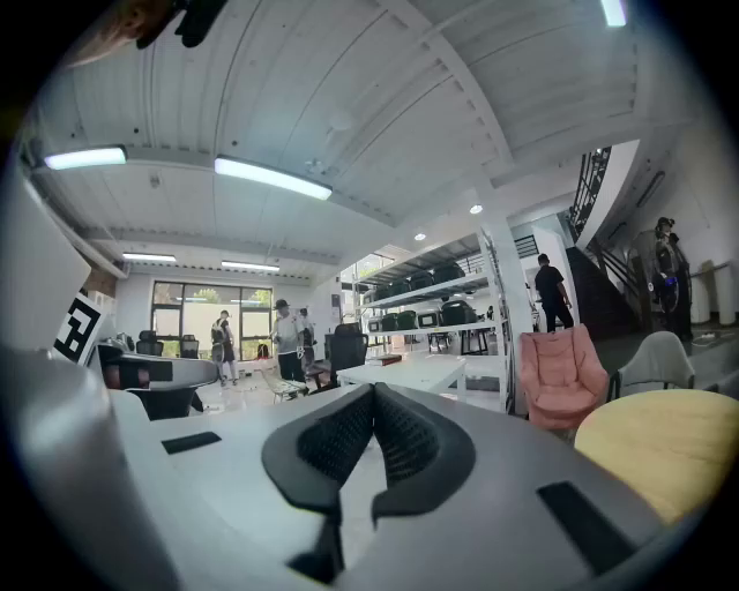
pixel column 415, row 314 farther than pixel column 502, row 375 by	96 centimetres
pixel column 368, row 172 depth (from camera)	201 centimetres
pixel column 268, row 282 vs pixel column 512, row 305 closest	pixel column 512, row 305
